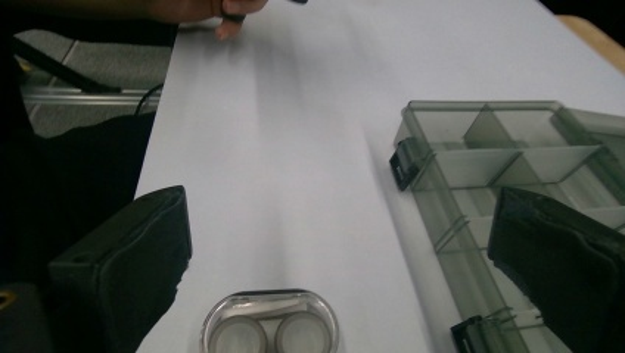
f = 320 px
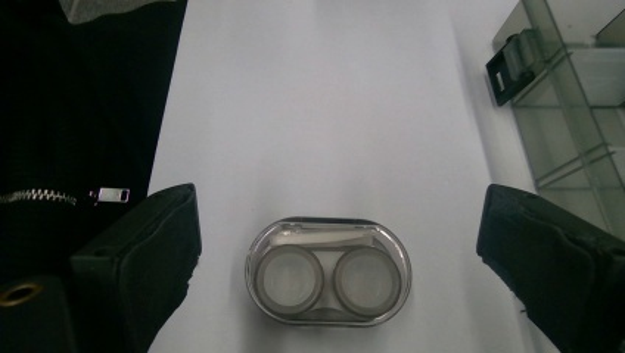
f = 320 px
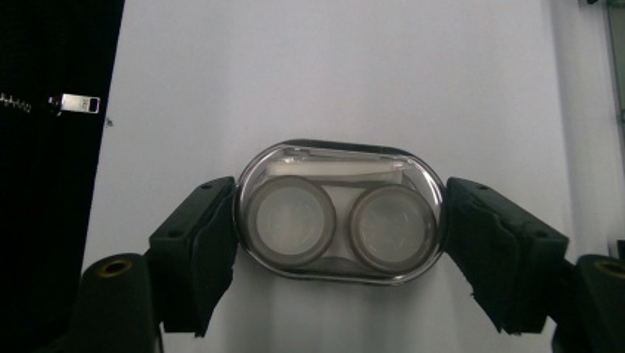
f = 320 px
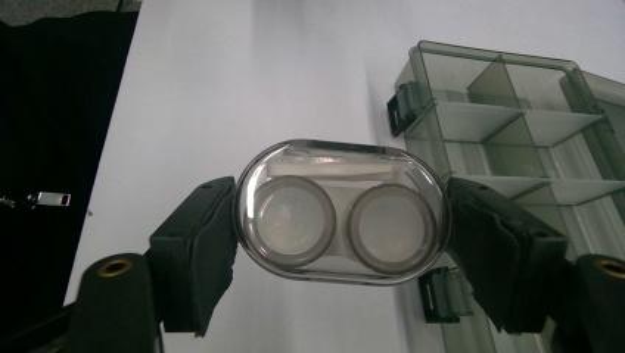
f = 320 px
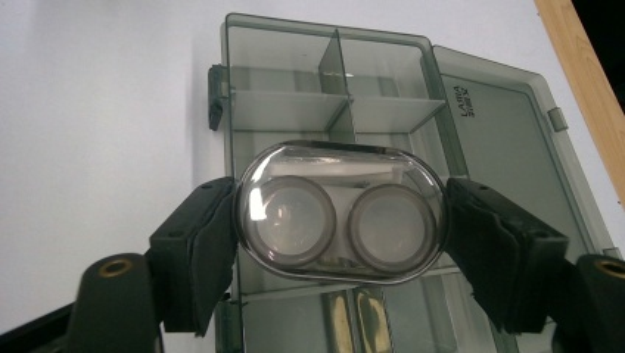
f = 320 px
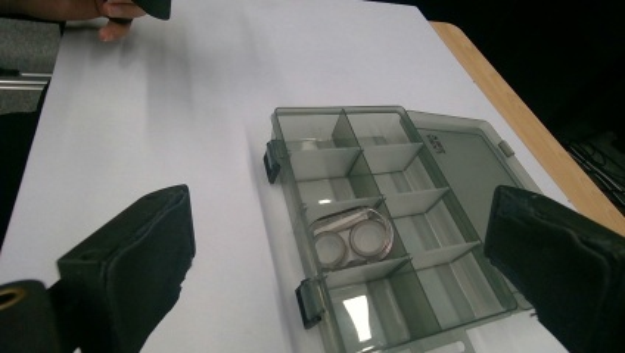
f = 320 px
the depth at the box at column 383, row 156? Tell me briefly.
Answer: Looks like 0.29 metres.
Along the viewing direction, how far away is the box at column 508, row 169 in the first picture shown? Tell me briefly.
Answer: Roughly 0.22 metres.
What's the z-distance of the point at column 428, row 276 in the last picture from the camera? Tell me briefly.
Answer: Close to 0.26 metres.
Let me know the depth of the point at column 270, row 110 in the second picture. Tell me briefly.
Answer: Roughly 0.17 metres from the viewpoint.
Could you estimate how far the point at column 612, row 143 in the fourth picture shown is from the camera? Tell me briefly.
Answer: It's 0.21 metres away.
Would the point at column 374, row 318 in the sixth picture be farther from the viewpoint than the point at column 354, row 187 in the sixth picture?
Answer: no
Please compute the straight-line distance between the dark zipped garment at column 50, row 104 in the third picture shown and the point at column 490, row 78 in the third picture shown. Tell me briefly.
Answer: Roughly 0.19 metres.
